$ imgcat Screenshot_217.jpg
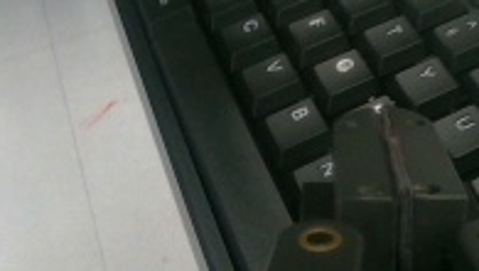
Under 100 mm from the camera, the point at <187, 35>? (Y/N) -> N
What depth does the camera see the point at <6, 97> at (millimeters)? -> 197 mm or so.
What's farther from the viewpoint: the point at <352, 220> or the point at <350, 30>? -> It would be the point at <350, 30>.
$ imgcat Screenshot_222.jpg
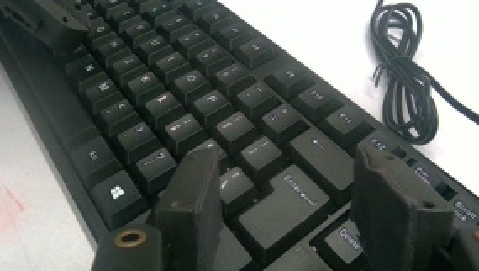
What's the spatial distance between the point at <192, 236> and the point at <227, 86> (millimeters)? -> Close to 117 mm.
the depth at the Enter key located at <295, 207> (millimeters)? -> 138 mm from the camera.
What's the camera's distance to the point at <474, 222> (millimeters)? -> The camera is 122 mm from the point at <474, 222>.
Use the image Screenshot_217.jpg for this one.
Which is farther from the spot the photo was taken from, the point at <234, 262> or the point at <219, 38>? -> The farther one is the point at <219, 38>.
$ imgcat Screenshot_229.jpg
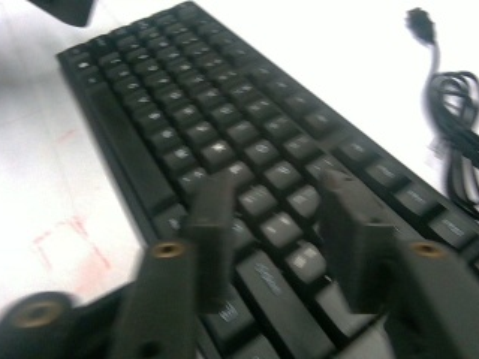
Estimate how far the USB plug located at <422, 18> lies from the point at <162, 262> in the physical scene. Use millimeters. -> My estimate is 303 mm.
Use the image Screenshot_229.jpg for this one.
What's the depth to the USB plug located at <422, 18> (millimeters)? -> Somewhere near 266 mm.
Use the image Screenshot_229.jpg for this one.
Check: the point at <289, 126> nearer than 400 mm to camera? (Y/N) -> Y
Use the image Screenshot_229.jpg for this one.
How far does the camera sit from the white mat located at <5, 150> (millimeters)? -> It's 223 mm away.
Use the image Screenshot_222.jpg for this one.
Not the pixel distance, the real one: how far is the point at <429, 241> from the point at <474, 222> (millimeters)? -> Roughly 70 mm.
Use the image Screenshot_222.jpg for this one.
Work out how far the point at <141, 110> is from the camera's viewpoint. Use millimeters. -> Looks like 180 mm.
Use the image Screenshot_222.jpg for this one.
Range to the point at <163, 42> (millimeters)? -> I'd estimate 208 mm.
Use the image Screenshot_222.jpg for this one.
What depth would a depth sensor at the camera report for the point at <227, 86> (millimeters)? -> Close to 181 mm.
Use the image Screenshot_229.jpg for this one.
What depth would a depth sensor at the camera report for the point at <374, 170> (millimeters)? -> Approximately 158 mm.
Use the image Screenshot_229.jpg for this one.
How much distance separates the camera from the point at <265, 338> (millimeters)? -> 120 mm, roughly.
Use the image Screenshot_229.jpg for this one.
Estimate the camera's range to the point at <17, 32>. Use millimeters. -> I'd say 319 mm.
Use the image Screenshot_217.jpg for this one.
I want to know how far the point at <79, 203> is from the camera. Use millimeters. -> It's about 169 mm away.
